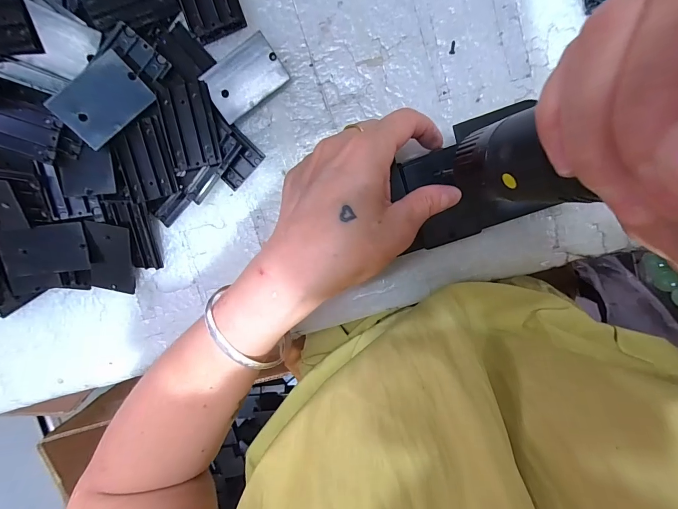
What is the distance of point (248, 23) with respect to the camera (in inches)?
9.39

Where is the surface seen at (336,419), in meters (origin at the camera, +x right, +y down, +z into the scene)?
(-0.001, 0.080, 0.164)

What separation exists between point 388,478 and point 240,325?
3.82 inches

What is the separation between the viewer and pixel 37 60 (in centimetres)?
21.3

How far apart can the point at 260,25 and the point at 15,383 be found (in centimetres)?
36.3

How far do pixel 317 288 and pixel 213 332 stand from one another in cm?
6.3

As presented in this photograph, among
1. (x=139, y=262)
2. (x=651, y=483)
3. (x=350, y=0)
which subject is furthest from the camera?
(x=139, y=262)

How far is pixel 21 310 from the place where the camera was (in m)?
0.285

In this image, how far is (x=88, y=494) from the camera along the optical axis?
20.0cm

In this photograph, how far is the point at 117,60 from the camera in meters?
0.216

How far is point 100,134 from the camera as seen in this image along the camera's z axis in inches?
8.95

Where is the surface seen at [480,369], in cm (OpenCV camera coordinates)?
(6.5, 5.3, 15.4)

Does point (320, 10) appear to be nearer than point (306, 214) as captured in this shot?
No

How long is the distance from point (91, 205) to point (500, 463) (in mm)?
295

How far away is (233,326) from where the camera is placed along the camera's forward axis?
0.580ft

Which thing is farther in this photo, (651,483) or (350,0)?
(350,0)

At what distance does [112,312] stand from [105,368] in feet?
0.167

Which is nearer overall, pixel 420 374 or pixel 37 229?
pixel 420 374

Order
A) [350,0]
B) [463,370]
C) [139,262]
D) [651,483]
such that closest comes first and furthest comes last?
[651,483]
[463,370]
[350,0]
[139,262]

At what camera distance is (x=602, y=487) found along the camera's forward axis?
0.110m

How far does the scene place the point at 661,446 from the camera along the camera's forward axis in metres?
0.111

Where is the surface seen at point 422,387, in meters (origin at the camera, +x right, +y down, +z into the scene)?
(0.038, 0.061, 0.155)

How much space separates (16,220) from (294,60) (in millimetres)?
230
